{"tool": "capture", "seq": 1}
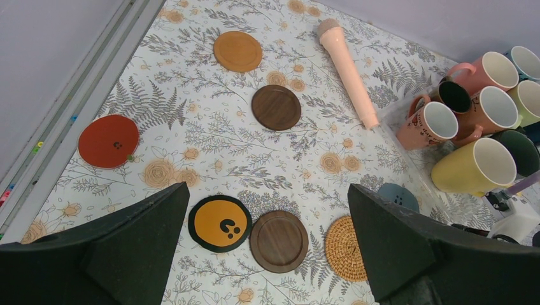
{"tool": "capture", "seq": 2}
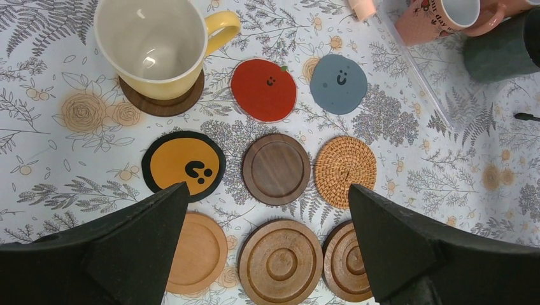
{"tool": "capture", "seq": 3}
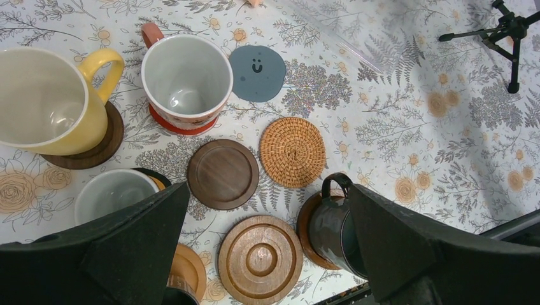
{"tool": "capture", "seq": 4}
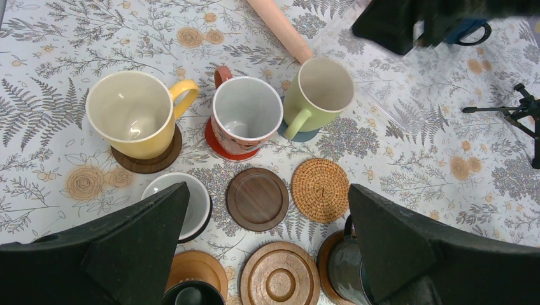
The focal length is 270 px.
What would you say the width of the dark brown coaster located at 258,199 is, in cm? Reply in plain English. The width of the dark brown coaster located at 258,199 is 8.9 cm.
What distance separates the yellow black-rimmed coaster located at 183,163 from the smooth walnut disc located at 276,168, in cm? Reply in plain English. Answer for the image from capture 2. Going straight from the yellow black-rimmed coaster located at 183,163 to the smooth walnut disc located at 276,168 covers 11.1 cm.
